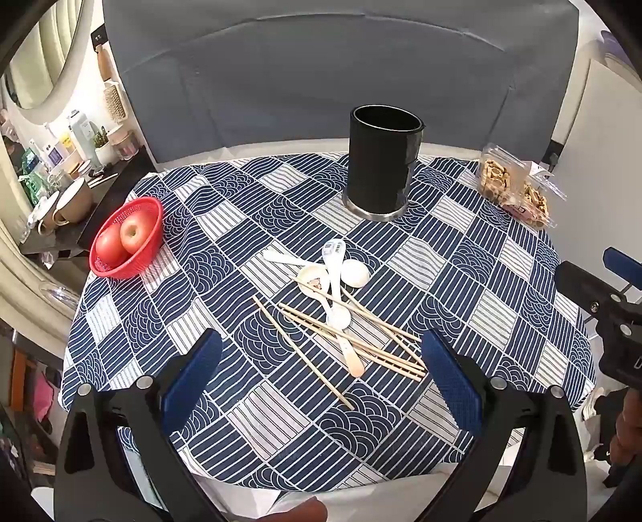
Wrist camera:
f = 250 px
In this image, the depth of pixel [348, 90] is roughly 0.438 metres.
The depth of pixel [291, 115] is 0.491 metres.
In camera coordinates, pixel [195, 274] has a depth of 0.345 metres.
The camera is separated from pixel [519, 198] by 0.383 metres.
